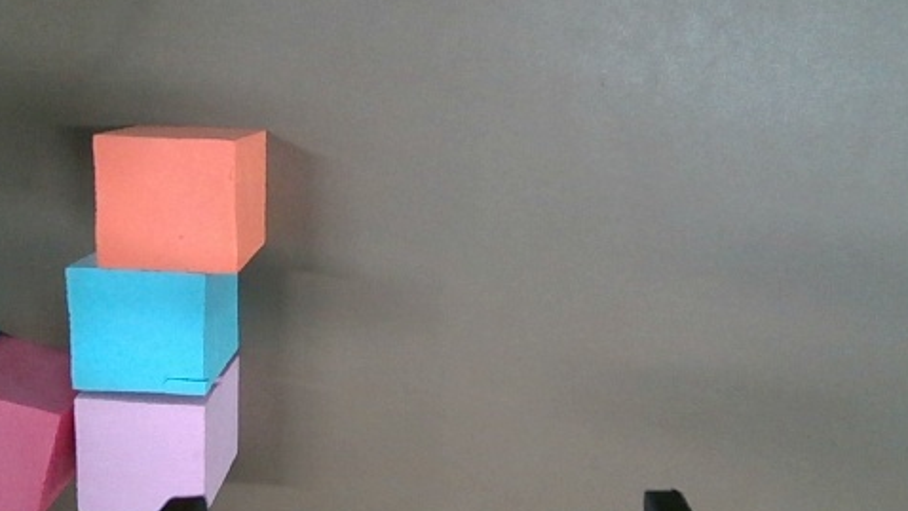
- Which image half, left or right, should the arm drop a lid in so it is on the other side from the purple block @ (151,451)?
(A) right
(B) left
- A
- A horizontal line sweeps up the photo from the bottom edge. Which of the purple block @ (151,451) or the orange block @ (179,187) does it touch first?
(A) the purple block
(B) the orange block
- A
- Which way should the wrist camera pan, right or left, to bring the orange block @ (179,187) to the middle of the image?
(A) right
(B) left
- B
